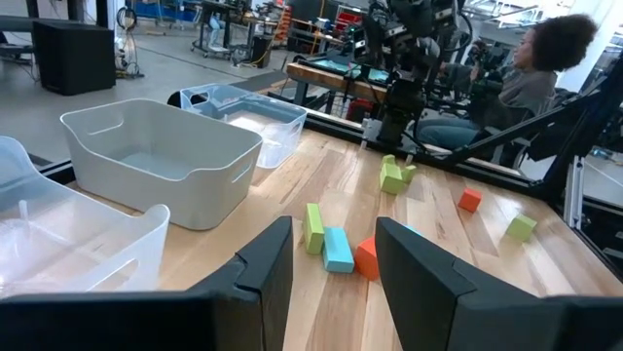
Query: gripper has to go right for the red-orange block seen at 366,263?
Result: yes
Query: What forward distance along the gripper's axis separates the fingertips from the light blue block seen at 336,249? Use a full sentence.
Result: For the fingertips to be even with the light blue block seen at 336,249, the arm must advance 8.1 in.
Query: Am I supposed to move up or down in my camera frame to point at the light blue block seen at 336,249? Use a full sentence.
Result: Judging by the wrist camera, the tool tip reaches alignment with the light blue block seen at 336,249 by moving down.
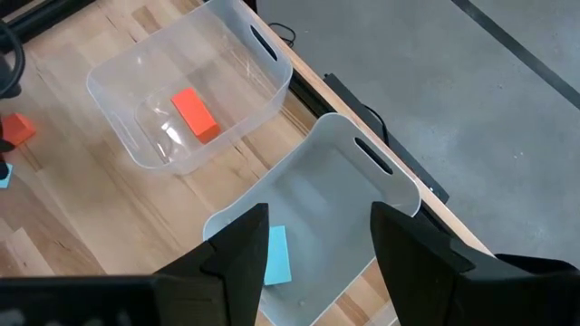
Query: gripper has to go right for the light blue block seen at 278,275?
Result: no
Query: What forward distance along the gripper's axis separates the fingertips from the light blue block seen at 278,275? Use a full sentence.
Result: For the fingertips to be even with the light blue block seen at 278,275, the arm must advance 6.4 in.
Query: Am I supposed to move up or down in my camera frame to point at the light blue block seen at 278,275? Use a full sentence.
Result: Judging by the wrist camera, the tool tip reaches alignment with the light blue block seen at 278,275 by moving down.
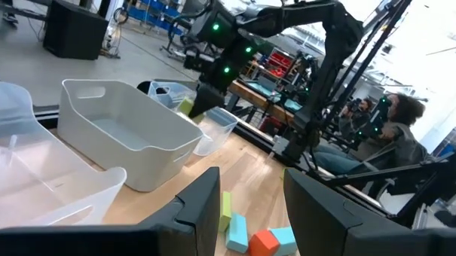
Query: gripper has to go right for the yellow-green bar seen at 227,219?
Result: no
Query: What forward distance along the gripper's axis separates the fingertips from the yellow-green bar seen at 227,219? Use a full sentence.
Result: For the fingertips to be even with the yellow-green bar seen at 227,219, the arm must advance 7.5 in.
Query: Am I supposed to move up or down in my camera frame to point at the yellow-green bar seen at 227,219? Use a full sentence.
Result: Judging by the wrist camera, the tool tip reaches alignment with the yellow-green bar seen at 227,219 by moving down.
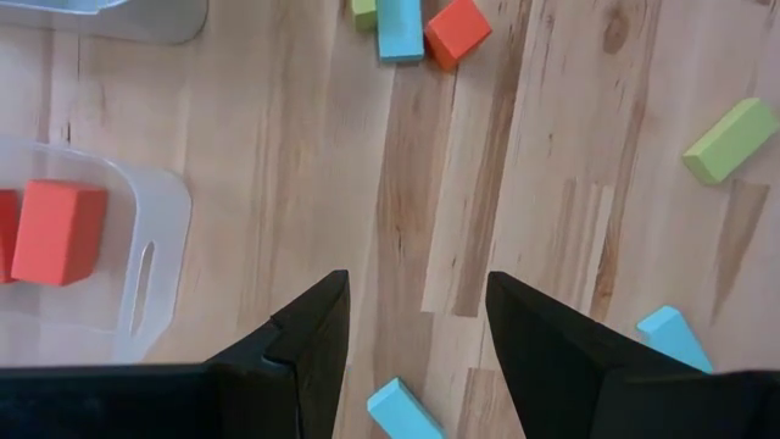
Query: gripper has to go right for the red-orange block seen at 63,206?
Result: no
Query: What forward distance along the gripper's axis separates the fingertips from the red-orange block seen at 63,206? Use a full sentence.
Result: For the fingertips to be even with the red-orange block seen at 63,206, the arm must advance 5.0 in.
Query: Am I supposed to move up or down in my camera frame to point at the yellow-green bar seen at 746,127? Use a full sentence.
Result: Judging by the wrist camera, the tool tip reaches alignment with the yellow-green bar seen at 746,127 by moving up.
